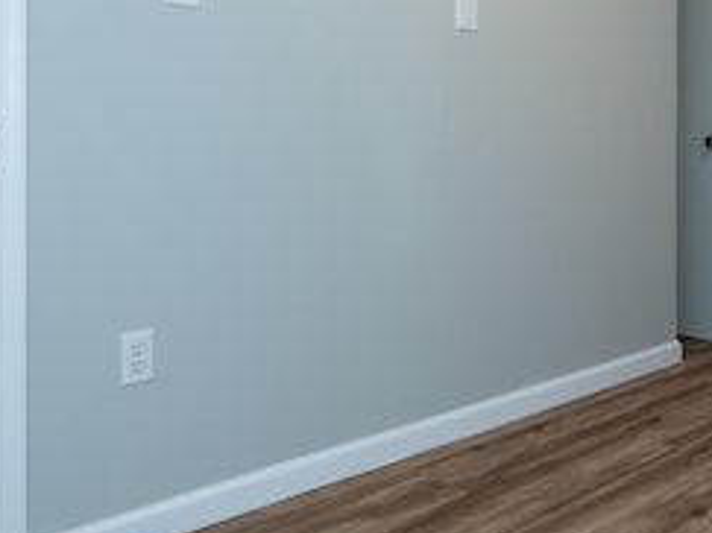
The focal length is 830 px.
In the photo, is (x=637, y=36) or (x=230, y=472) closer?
(x=230, y=472)

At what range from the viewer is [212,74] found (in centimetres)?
211

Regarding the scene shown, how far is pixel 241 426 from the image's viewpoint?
2.29m

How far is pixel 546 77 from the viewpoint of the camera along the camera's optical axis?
108 inches

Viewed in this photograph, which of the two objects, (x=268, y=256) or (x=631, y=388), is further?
(x=631, y=388)

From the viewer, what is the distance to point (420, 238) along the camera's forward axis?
99.6 inches

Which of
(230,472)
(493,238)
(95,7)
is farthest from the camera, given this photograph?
(493,238)

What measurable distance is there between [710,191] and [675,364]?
0.79 meters

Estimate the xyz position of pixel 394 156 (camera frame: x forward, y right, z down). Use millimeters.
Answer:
(2435, 118, -322)

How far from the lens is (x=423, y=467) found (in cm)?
251

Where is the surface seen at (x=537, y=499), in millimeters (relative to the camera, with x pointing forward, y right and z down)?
(2239, 485, 595)

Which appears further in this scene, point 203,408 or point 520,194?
point 520,194

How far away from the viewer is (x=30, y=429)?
6.61ft

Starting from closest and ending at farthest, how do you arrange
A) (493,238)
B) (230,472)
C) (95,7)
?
(95,7)
(230,472)
(493,238)

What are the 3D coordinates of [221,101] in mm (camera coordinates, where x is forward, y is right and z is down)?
(2130, -315, -415)

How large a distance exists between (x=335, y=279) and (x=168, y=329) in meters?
0.45

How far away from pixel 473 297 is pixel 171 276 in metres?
0.96

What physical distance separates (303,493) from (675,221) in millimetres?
1889

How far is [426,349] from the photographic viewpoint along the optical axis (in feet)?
8.53

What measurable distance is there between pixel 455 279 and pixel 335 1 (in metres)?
0.92

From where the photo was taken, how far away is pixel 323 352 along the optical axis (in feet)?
7.87

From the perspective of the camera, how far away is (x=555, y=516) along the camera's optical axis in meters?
2.13

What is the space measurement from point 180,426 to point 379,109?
0.94 m
